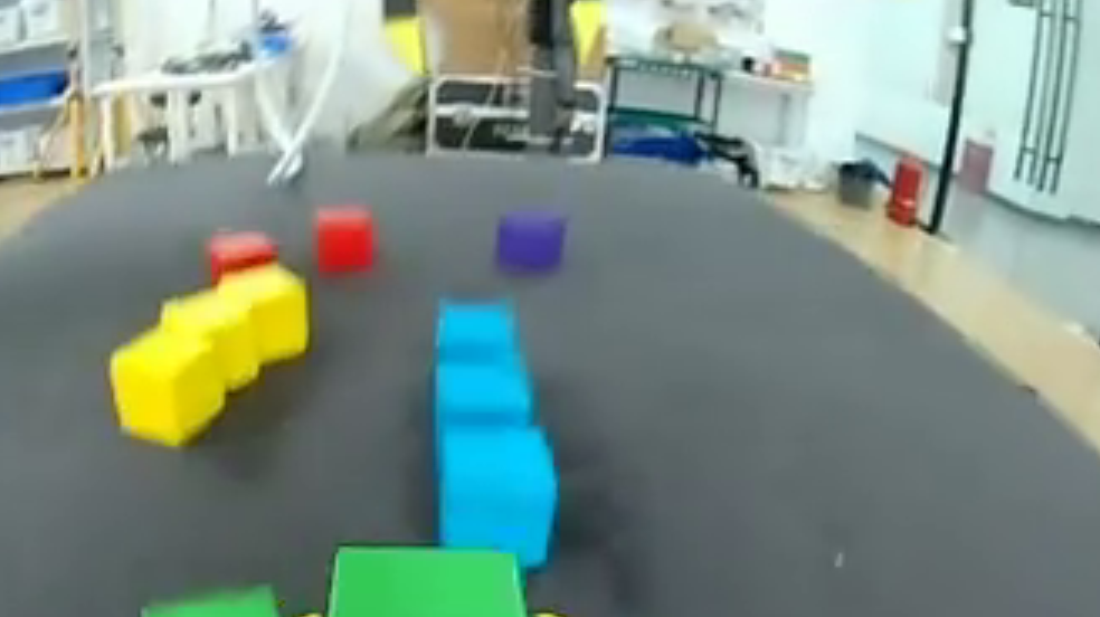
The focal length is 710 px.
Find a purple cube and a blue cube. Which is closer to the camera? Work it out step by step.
Purple cube: pixel (534, 239), depth ~ 41.5 cm
Blue cube: pixel (494, 467), depth ~ 19.8 cm
Depths: 19.8 < 41.5
Answer: blue cube
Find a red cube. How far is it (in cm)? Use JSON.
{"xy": [340, 226], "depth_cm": 39.7}
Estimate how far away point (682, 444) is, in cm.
26.4
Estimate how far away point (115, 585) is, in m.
0.185
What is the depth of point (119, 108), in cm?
364.0
